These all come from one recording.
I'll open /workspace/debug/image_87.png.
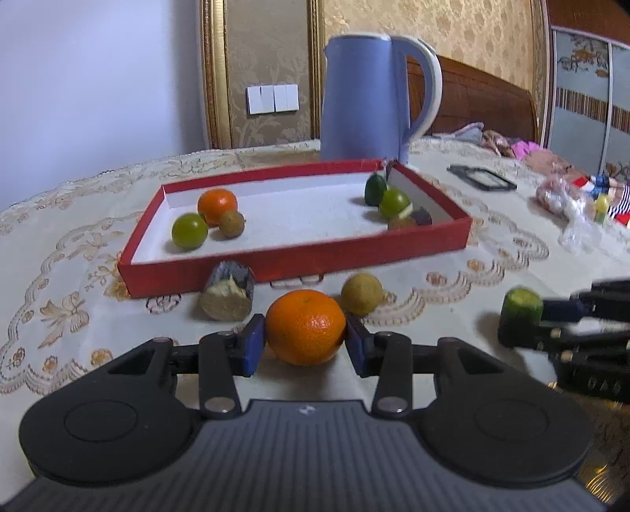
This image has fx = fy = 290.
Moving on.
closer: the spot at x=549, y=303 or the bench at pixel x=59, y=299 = The spot at x=549, y=303.
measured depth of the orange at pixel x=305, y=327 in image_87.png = 135 millimeters.
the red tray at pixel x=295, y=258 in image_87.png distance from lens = 223 millimeters.
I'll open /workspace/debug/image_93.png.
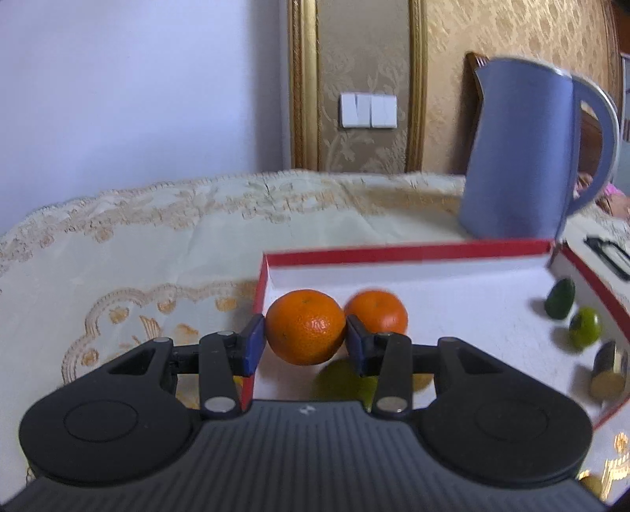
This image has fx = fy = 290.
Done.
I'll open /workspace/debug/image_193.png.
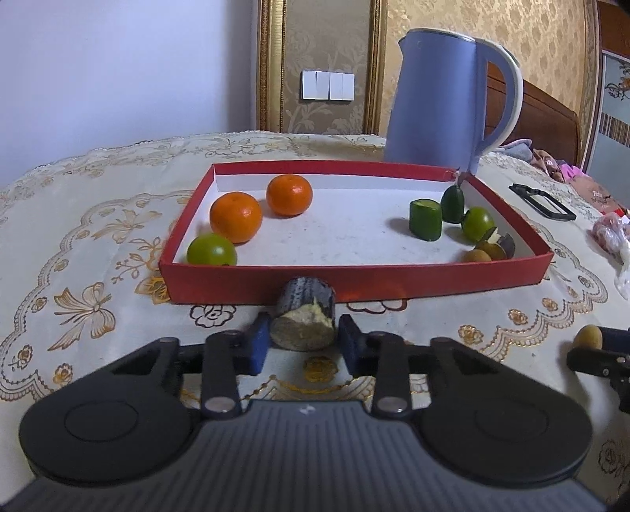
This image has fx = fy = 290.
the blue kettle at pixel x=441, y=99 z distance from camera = 328 millimeters.
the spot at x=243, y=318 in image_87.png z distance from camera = 196 millimeters.
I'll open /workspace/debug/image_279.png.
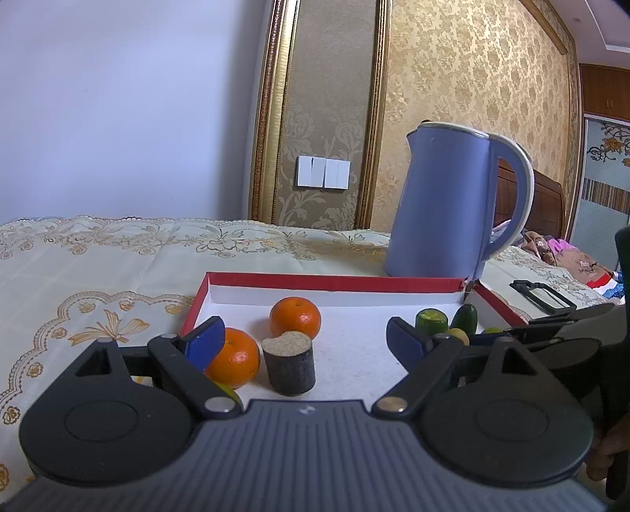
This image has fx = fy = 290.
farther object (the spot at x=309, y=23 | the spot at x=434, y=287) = The spot at x=309, y=23.
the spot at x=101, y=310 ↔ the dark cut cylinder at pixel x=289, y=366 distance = 206 millimeters.
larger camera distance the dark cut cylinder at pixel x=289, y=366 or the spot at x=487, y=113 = The spot at x=487, y=113.
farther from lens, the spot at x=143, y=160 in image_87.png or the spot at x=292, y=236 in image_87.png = The spot at x=143, y=160 in image_87.png.
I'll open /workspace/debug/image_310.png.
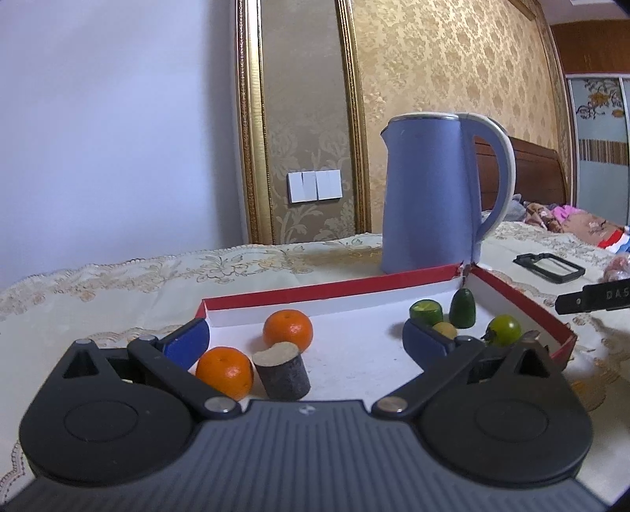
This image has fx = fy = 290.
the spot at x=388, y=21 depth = 916 millimeters.
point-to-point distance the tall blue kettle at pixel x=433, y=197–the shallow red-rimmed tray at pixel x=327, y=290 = 183 millimeters.
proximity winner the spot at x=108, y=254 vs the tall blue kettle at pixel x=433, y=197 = The tall blue kettle at pixel x=433, y=197.
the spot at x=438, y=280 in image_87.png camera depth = 231 millimeters.
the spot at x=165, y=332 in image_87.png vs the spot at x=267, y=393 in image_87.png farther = The spot at x=165, y=332 in image_87.png.
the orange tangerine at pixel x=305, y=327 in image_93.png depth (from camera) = 131 millimeters.
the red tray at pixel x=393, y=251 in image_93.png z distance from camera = 238 millimeters.
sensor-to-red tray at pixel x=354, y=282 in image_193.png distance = 180 millimeters.
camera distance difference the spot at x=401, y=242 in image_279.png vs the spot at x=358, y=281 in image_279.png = 93 millimeters.
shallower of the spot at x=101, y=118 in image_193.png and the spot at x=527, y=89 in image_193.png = The spot at x=101, y=118 in image_193.png.
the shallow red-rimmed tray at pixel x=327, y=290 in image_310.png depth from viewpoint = 316 millimeters.
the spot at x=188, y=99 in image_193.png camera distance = 764 millimeters.
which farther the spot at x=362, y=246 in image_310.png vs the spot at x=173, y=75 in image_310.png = The spot at x=173, y=75 in image_310.png.
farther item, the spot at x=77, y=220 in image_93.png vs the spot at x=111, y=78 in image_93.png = The spot at x=111, y=78 in image_93.png.
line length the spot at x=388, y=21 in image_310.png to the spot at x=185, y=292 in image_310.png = 1254 millimeters.
